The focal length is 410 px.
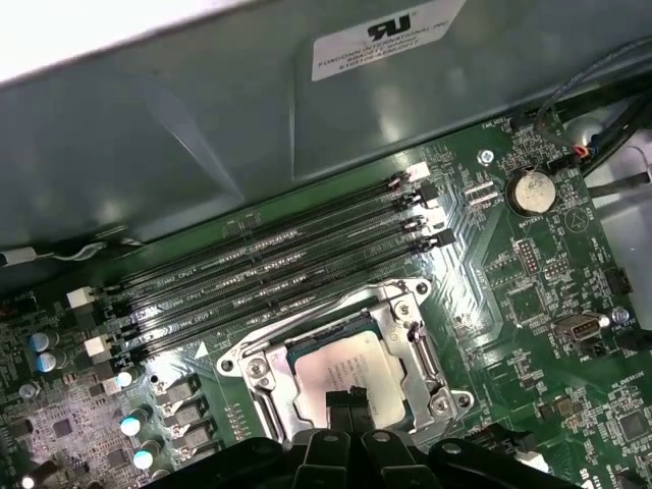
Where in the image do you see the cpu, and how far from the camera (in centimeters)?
(356,359), 17.5 centimeters

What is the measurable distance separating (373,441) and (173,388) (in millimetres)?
98

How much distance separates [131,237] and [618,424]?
0.24m

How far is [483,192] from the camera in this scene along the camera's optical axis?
191 millimetres

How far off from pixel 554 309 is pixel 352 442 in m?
0.13

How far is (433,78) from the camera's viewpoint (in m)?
0.11

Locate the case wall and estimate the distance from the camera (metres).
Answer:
[204,123], 0.084 metres

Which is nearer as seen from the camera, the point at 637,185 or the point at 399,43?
the point at 399,43

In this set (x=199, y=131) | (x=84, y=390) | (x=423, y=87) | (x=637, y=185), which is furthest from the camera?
(x=637, y=185)

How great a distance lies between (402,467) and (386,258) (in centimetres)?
10.3

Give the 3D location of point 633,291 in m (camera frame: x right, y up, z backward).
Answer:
(0.146, -0.020, -0.189)

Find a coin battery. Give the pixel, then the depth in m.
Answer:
(529, 191), 0.187 m

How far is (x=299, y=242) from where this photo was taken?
0.18 m

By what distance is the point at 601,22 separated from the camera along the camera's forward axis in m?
0.12

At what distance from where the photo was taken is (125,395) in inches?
6.89

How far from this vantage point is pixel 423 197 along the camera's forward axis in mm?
172

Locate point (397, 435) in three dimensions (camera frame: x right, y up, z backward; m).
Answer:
(0.021, -0.053, -0.114)

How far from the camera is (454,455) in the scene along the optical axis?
0.322 ft

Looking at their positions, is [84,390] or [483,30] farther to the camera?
[84,390]

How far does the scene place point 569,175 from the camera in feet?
0.64
